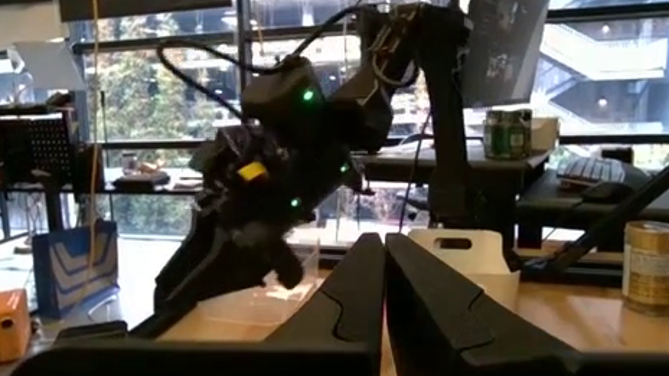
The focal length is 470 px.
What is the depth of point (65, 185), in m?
2.407
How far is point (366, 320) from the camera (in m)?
0.065
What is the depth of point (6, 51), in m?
3.879
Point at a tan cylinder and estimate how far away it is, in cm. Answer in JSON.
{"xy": [653, 238], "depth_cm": 58.6}
